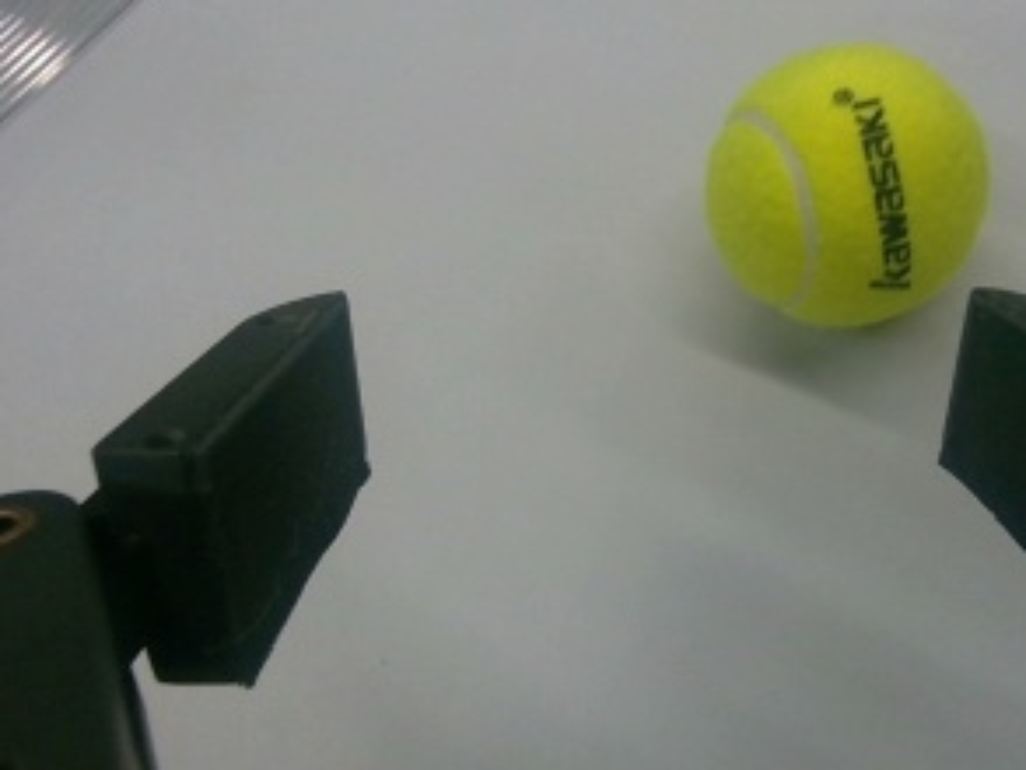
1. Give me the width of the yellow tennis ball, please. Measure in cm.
6.2 cm
